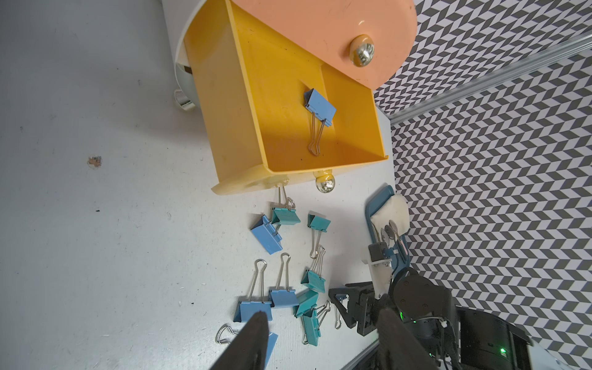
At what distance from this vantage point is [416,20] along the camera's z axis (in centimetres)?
18.6

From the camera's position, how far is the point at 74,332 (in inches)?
6.98

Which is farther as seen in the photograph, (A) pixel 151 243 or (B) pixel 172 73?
(B) pixel 172 73

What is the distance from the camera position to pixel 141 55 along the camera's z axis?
23.8cm

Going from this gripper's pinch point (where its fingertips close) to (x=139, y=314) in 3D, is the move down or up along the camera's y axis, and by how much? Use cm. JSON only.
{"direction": "down", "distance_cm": 6.1}

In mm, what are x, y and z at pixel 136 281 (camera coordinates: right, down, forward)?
(-182, 80, 211)

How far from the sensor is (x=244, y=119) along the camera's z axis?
5.68 inches

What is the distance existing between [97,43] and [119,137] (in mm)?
90

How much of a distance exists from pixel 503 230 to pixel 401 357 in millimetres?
827

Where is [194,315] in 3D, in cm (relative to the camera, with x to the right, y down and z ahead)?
(-14.2, 13.2, 24.6)

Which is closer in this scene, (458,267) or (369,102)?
(369,102)

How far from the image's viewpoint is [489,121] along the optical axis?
0.69m

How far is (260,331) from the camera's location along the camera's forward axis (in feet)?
0.27

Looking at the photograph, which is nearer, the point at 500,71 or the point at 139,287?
the point at 139,287

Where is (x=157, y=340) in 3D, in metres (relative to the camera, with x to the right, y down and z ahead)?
(-0.165, 0.141, 0.218)

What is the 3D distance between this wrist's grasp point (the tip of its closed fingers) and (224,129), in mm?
141

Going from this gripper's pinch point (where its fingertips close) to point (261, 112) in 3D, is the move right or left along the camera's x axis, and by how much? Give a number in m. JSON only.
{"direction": "left", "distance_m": 0.059}

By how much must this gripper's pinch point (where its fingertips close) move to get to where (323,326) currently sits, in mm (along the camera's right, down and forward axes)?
(21, 189, 316)

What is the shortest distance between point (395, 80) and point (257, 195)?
2.058 ft

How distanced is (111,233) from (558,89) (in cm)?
104.1

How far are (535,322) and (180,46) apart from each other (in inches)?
38.52

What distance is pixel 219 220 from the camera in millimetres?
284

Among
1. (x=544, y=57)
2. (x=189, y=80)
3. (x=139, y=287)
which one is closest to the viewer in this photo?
(x=189, y=80)

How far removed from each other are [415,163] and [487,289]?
0.46m

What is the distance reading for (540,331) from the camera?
23.17 inches

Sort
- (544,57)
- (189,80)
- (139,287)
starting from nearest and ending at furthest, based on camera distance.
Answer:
(189,80), (139,287), (544,57)

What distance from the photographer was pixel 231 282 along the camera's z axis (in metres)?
0.28
